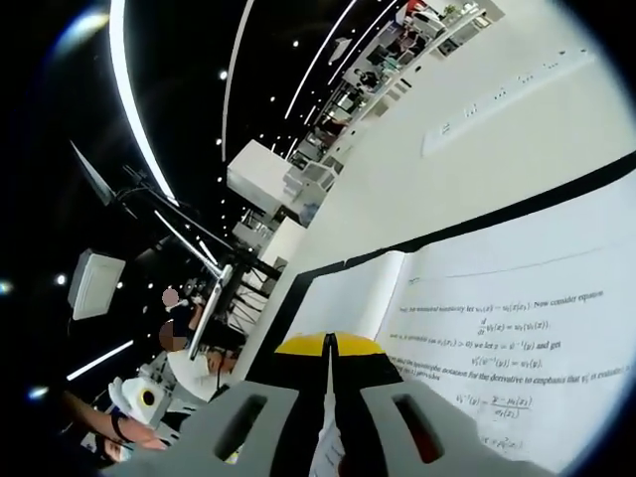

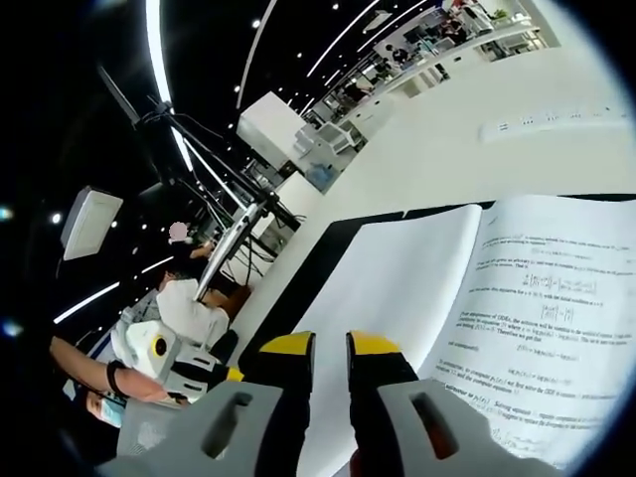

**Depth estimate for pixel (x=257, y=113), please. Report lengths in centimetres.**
375.6 centimeters

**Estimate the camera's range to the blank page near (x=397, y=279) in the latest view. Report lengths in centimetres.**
17.5 centimeters

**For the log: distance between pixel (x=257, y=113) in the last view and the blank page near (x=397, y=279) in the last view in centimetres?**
481.8 centimeters

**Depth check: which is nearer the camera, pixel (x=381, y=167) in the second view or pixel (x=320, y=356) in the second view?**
Pixel (x=320, y=356) in the second view

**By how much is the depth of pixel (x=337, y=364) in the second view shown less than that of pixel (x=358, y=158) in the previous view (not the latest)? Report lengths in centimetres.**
39.0 centimeters

